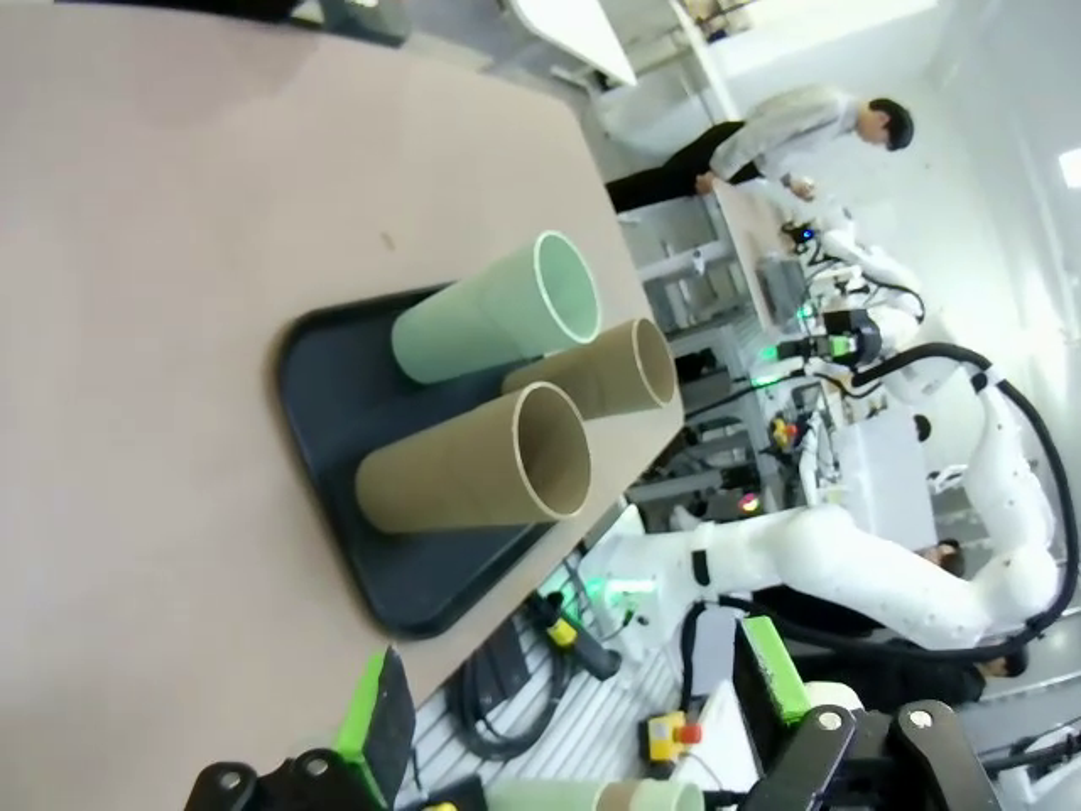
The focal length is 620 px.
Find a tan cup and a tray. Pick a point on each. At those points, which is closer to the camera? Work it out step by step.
Tan cup: pixel (509, 463), depth ≈ 34.5 cm
Tray: pixel (347, 397), depth ≈ 45.1 cm
Compare the depths: 34.5 < 45.1
Closer: tan cup
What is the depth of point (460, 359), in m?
0.479
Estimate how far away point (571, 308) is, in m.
0.482
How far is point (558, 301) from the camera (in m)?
0.486
